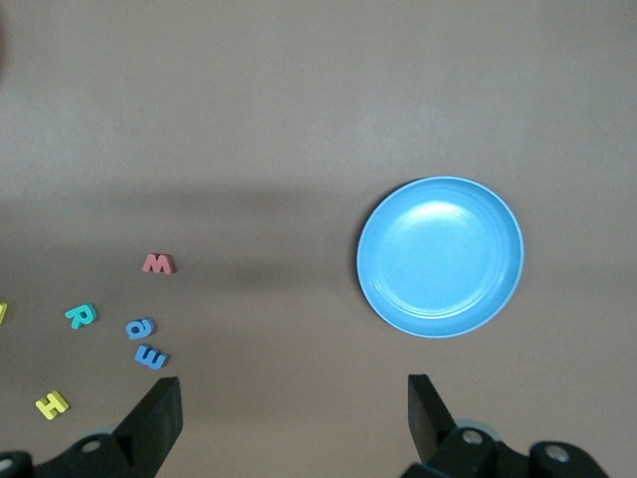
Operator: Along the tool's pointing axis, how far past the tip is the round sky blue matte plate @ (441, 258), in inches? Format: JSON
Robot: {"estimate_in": 12.6}
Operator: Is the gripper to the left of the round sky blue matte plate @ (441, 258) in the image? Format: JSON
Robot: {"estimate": true}
